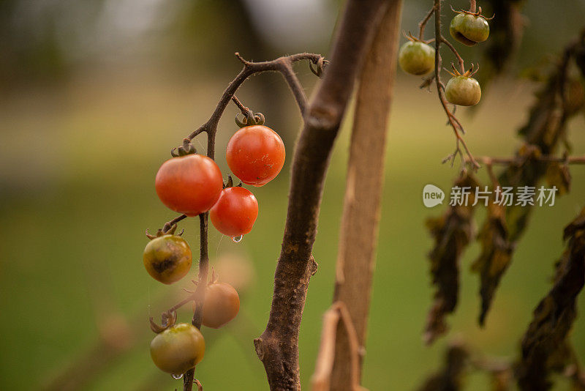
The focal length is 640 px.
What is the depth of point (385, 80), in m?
0.414
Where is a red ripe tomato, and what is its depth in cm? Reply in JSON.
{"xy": [189, 184], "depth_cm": 26.7}
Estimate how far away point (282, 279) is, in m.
0.279
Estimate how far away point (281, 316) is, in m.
0.287
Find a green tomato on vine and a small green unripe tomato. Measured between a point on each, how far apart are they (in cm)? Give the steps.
Green tomato on vine: pixel (463, 88), depth ≈ 30.9 cm
Small green unripe tomato: pixel (178, 348), depth ≈ 25.7 cm
Offset in the image plane ≈ 17.0 cm
Depth offset = 30.9 − 25.7 = 5.2 cm
Distance = √(offset in the image plane² + depth offset²) = √(17.0² + 5.2²) = 17.8 cm
